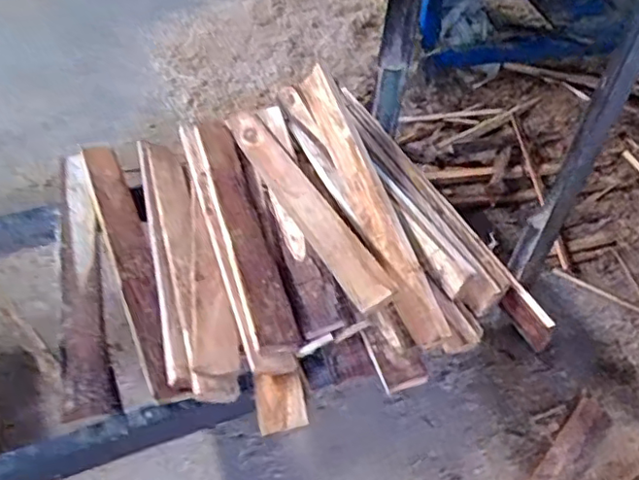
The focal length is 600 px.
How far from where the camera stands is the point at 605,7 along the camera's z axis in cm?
182.7

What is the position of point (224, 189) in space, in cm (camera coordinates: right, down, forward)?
(-14.2, -7.5, 90.1)

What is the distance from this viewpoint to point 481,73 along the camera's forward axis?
64.83 inches

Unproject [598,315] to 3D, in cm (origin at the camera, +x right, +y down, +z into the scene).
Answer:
(52.0, 14.0, 112.4)

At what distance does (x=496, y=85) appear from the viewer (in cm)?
165.1

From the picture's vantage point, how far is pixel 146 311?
2.651 ft

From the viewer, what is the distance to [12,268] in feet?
3.798

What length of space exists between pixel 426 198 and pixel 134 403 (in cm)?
56.4

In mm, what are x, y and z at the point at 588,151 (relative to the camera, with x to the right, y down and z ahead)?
(312, -103, 701)

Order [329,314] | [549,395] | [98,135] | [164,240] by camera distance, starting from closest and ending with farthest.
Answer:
[329,314] < [164,240] < [549,395] < [98,135]

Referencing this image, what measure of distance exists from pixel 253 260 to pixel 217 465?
1.047ft

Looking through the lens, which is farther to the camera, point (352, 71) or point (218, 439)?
point (352, 71)

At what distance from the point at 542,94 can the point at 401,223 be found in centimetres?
102.3

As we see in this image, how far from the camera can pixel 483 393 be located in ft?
3.253

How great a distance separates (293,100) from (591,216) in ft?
2.361

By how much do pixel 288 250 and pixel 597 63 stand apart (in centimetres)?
137.8

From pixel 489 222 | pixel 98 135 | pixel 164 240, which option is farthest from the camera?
pixel 98 135

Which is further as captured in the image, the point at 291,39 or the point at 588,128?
the point at 291,39

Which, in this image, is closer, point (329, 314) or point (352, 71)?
point (329, 314)

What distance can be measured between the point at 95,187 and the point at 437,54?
0.989 meters

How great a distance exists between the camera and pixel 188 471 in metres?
0.871

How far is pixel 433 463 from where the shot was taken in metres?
0.897

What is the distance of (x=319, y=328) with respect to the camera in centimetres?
75.8
